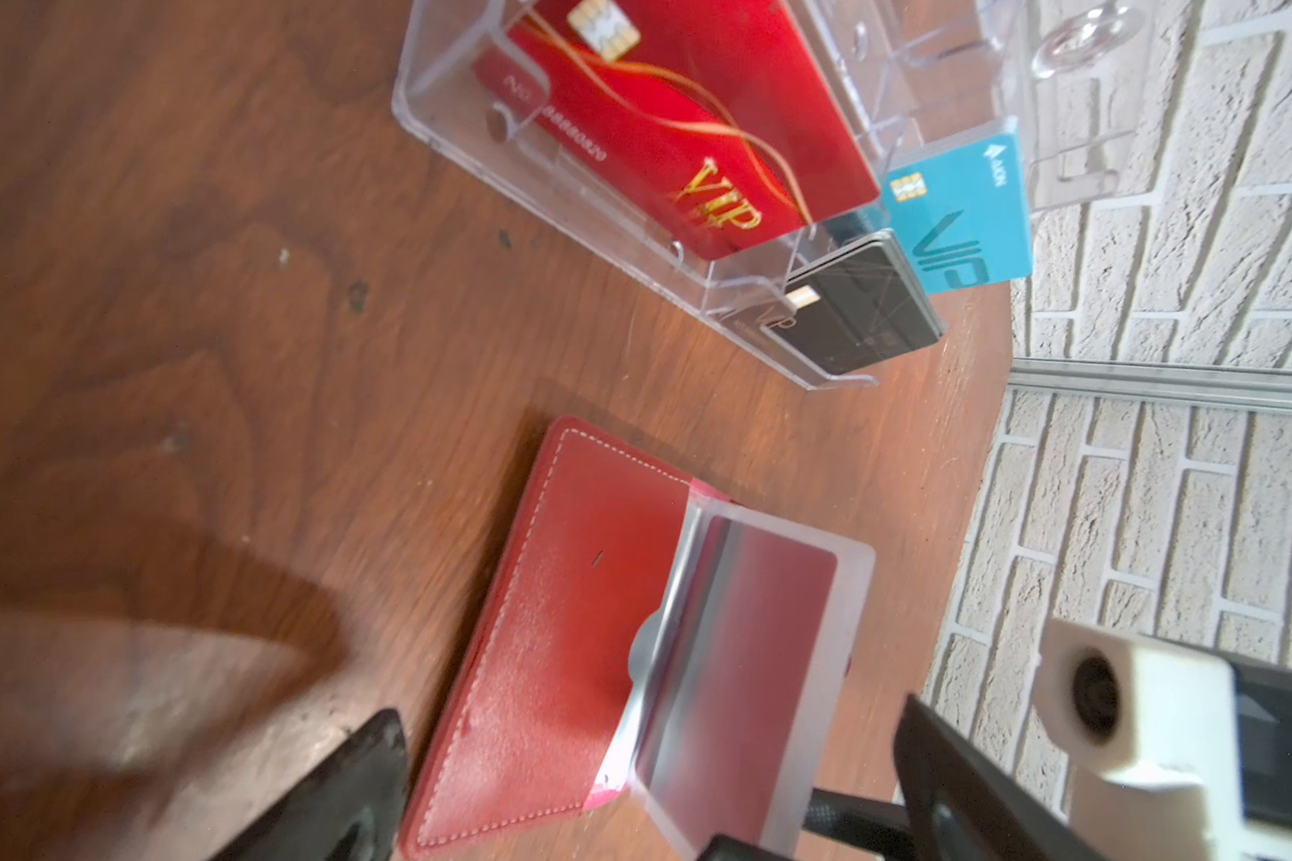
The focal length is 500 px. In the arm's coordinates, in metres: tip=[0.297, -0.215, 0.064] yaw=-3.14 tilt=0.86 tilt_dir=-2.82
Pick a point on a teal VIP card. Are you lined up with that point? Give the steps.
Teal VIP card: pixel (961, 213)
Going straight down, the gripper lands at: (507, 634)
Gap right in the image: about 0.130 m
Gap up in the image: about 0.103 m
Image right, in the arm's axes = (cos(yaw), sin(yaw)) = (cos(-3.14), sin(-3.14)) = (-1.000, -0.002)
Image up, in the arm's axes = (-sin(yaw), cos(yaw)) = (0.002, -1.000)
Move = gap right * image right + gap up * image up = 0.130 * (-1.000, -0.002) + 0.103 * (0.002, -1.000) = (-0.130, -0.103) m
Goal = tip + move = (0.297, -0.215) + (-0.130, -0.103) = (0.167, -0.318) m
Length of the move = sqrt((-0.130)^2 + (-0.103)^2) = 0.166 m
Lined up (within 0.02 m)? 0.166 >= 0.02, so no
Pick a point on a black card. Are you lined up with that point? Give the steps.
Black card: pixel (862, 306)
Going straight down, the gripper lands at: (507, 634)
Gap right in the image: about 0.119 m
Gap up in the image: about 0.077 m
Image right, in the arm's axes = (cos(yaw), sin(yaw)) = (cos(-3.14), sin(-3.14)) = (-1.000, -0.002)
Image up, in the arm's axes = (-sin(yaw), cos(yaw)) = (0.002, -1.000)
Move = gap right * image right + gap up * image up = 0.119 * (-1.000, -0.002) + 0.077 * (0.002, -1.000) = (-0.119, -0.077) m
Goal = tip + move = (0.297, -0.215) + (-0.119, -0.077) = (0.178, -0.292) m
Length of the move = sqrt((-0.119)^2 + (-0.077)^2) = 0.142 m
Lined up (within 0.02 m)? 0.142 >= 0.02, so no
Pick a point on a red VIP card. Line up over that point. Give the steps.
Red VIP card: pixel (686, 123)
Going straight down, the gripper lands at: (507, 634)
Gap right in the image: about 0.032 m
Gap up in the image: about 0.110 m
Image right, in the arm's axes = (cos(yaw), sin(yaw)) = (cos(-3.14), sin(-3.14)) = (-1.000, -0.002)
Image up, in the arm's axes = (-sin(yaw), cos(yaw)) = (0.002, -1.000)
Move = gap right * image right + gap up * image up = 0.032 * (-1.000, -0.002) + 0.110 * (0.002, -1.000) = (-0.032, -0.110) m
Goal = tip + move = (0.297, -0.215) + (-0.032, -0.110) = (0.265, -0.325) m
Length of the move = sqrt((-0.032)^2 + (-0.110)^2) = 0.115 m
Lined up before moving (within 0.02 m)? 0.115 >= 0.02, so no
